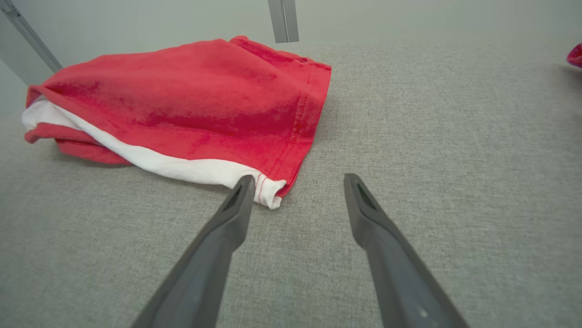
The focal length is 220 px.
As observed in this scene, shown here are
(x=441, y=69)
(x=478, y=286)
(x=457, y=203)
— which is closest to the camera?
(x=478, y=286)

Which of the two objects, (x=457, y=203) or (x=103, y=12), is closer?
(x=457, y=203)

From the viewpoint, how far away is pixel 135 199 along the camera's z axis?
6.82 inches

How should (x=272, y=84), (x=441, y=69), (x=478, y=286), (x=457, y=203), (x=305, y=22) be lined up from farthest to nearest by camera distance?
(x=305, y=22) → (x=441, y=69) → (x=272, y=84) → (x=457, y=203) → (x=478, y=286)

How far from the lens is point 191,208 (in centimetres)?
15.9

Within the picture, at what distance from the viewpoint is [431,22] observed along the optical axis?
0.551m

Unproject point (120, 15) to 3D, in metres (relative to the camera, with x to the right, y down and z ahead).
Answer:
(-0.557, -0.487, 0.709)

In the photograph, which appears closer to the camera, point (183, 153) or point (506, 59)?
point (183, 153)

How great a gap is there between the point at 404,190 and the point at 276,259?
0.298 feet

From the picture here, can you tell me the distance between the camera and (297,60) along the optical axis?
193mm

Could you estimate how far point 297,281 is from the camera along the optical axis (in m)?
0.121

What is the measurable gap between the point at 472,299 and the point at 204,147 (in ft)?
0.624

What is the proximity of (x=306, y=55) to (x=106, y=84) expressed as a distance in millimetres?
225

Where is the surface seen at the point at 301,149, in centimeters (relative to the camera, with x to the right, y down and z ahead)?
(0.8, -1.1, 17.3)

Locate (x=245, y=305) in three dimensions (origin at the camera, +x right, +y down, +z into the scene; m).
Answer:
(-0.024, 0.075, 0.118)

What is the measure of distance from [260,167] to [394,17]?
0.619 m

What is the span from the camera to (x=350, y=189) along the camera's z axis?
3.83 inches

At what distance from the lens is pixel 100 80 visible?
184 millimetres

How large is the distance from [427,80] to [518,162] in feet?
0.360

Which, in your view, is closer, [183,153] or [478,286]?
[478,286]

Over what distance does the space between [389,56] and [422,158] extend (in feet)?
0.550

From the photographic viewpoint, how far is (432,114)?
18.3 cm

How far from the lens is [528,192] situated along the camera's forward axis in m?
0.130
